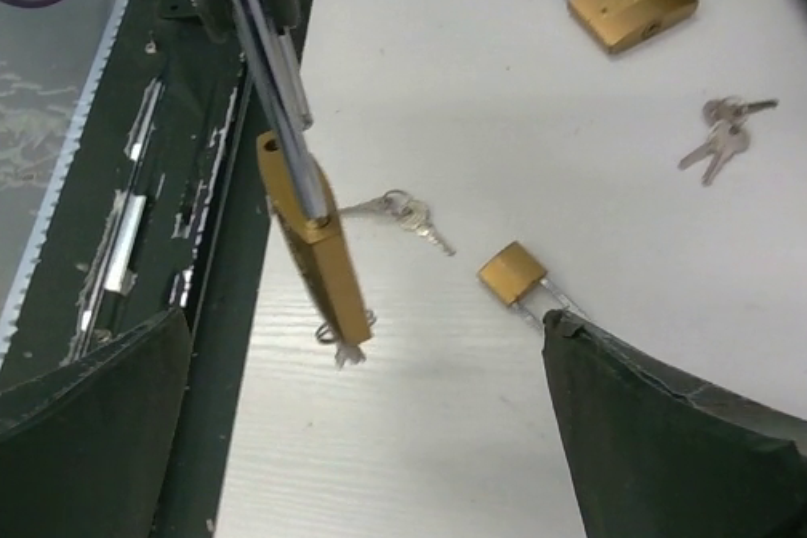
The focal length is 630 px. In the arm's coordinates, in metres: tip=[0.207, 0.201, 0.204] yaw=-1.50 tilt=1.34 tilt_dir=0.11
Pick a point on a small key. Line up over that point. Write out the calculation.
Small key: pixel (727, 141)
Spot straight below the gripper: (425, 447)
Offset right in the picture ≈ 0.186 m
Offset up in the picture ≈ 0.169 m
Picture right, in the arm's axes = (cos(yaw), sin(yaw)) = (cos(-1.50), sin(-1.50)) = (0.071, -0.997)
Picture up, in the arm's axes = (-sin(yaw), cos(yaw)) = (0.997, 0.071)
Move = offset right × picture right + offset up × picture up = 0.186 × (0.071, -0.997) + 0.169 × (0.997, 0.071) = (0.182, -0.173) m
Goal = tip + move = (0.207, 0.201) + (0.182, -0.173) = (0.389, 0.028) m
Length of the move = √(0.182² + (-0.173)²) = 0.251 m
Lined up before moving (within 0.02 m)? 0.251 ≥ 0.02, so no
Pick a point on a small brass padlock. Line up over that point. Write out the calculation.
Small brass padlock: pixel (634, 2)
Spot straight below the gripper: (425, 447)
Offset right in the picture ≈ 0.150 m
Offset up in the picture ≈ 0.275 m
Picture right, in the arm's axes = (cos(yaw), sin(yaw)) = (cos(-1.50), sin(-1.50)) = (0.071, -0.997)
Picture up, in the arm's axes = (-sin(yaw), cos(yaw)) = (0.997, 0.071)
Move = offset right × picture right + offset up × picture up = 0.150 × (0.071, -0.997) + 0.275 × (0.997, 0.071) = (0.285, -0.130) m
Goal = tip + move = (0.207, 0.201) + (0.285, -0.130) = (0.492, 0.071) m
Length of the move = √(0.285² + (-0.130)²) = 0.313 m
Lined up before moving (within 0.02 m)? 0.313 ≥ 0.02, so no
